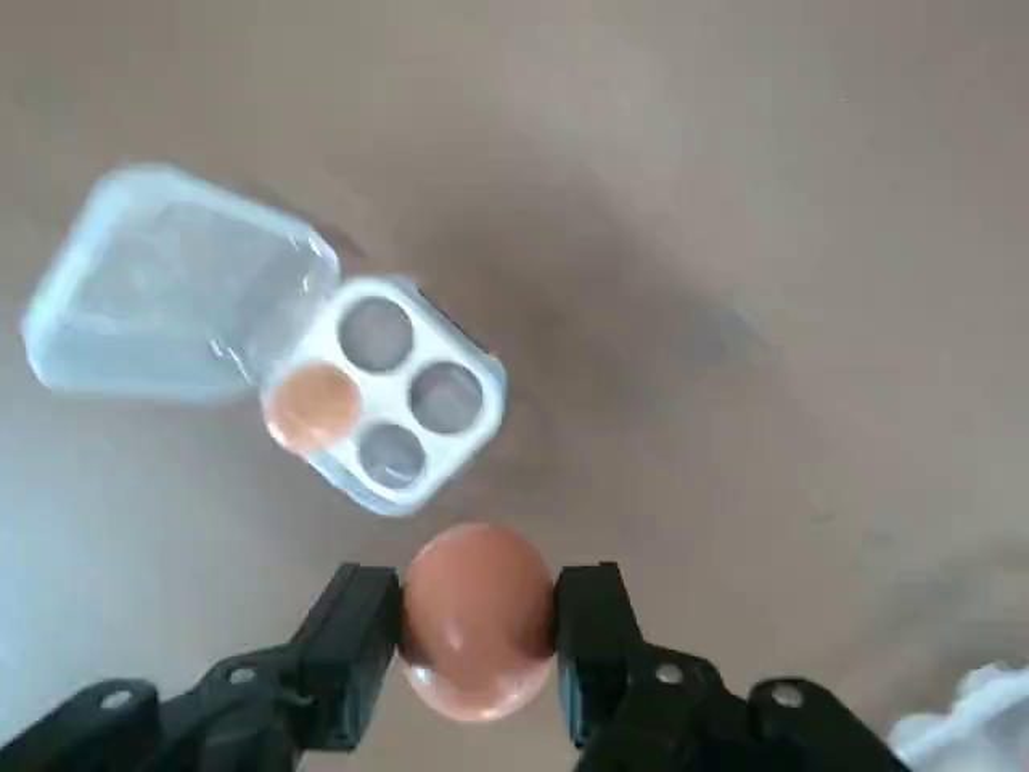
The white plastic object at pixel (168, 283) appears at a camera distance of 26.4cm.
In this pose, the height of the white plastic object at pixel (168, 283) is 11.7cm.
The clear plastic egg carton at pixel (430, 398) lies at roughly 33.2cm from the camera.
